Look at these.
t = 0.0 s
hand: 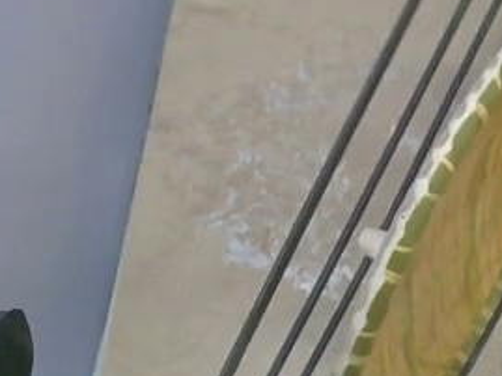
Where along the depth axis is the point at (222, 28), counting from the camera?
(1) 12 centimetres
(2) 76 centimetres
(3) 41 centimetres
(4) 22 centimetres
3
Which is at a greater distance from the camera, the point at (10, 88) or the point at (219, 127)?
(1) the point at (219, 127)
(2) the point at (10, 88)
1
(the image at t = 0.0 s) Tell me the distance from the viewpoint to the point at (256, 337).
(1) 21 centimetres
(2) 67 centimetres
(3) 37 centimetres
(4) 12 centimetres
3
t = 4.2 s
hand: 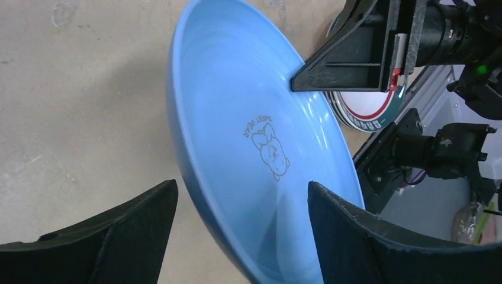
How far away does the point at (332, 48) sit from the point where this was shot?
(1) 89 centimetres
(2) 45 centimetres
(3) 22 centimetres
3
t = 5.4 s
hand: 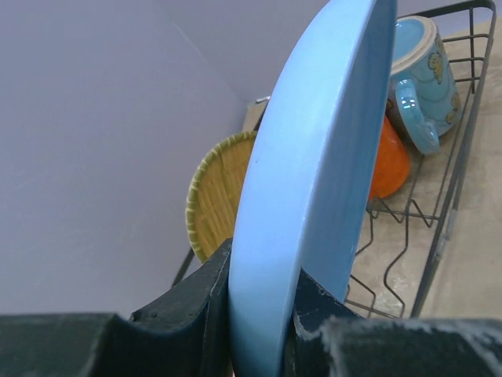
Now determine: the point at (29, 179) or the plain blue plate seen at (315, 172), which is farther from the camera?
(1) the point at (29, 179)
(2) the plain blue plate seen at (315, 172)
1
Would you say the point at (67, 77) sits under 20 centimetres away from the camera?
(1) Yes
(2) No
2
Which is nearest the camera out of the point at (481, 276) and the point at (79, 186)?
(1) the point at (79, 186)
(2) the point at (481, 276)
2
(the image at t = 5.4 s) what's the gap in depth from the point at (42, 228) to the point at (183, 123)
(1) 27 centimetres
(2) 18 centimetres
2
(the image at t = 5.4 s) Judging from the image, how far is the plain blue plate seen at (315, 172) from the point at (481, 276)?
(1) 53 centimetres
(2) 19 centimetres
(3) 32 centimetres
3
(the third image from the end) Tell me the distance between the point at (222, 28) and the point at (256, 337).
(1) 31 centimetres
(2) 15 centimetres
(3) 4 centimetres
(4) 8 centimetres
2
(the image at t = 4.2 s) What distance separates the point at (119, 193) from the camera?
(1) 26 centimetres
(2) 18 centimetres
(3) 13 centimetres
1
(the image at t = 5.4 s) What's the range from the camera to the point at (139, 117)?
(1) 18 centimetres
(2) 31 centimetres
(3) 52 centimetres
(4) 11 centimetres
3
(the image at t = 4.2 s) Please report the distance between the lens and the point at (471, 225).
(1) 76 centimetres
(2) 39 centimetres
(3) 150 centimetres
1
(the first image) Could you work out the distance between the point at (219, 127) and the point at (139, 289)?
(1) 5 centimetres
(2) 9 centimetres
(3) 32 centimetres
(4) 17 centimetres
2
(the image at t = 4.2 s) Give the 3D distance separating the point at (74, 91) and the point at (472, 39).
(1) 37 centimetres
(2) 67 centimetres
1
